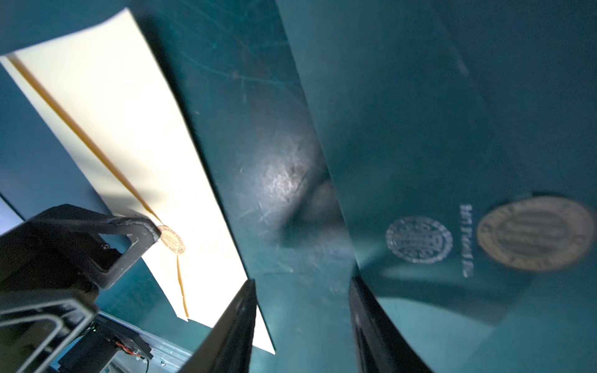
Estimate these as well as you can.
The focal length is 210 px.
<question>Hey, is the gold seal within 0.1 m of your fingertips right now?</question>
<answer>Yes</answer>
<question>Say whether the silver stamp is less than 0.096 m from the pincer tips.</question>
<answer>Yes</answer>
